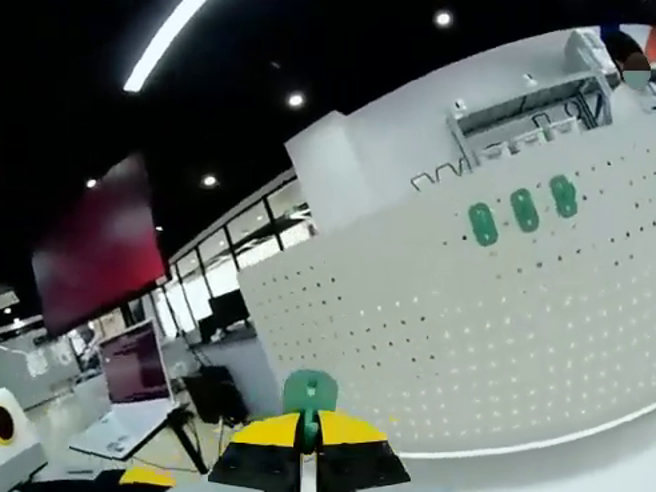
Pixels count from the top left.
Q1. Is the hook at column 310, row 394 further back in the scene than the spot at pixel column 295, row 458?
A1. Yep

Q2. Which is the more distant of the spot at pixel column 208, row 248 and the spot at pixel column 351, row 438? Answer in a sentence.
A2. The spot at pixel column 208, row 248 sits farther back.

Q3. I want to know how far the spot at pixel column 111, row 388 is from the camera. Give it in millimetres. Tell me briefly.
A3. 623 mm or so.

